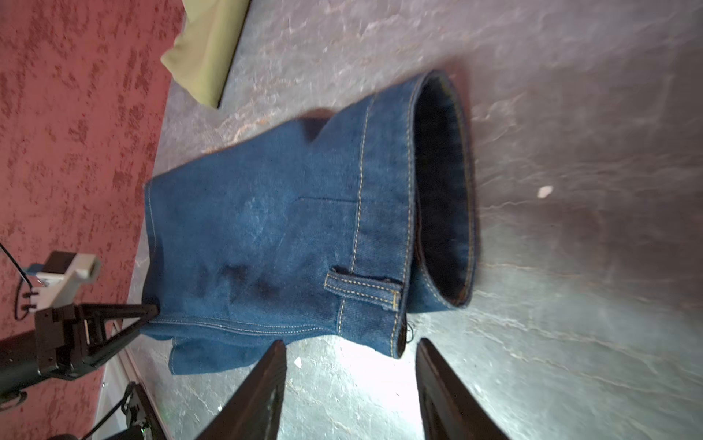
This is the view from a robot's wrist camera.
<question>What's the depth to point (129, 170)?</question>
<answer>21.6 in</answer>
<question>Please tell me the depth of point (234, 320) as seen from the camera.</question>
<answer>9.7 in</answer>
<question>State how much farther from the camera point (260, 14) is than point (511, 371).</question>
<answer>7.6 in</answer>
<question>Using depth, how far is point (511, 371) from point (115, 363)?</question>
<answer>30.3 in</answer>
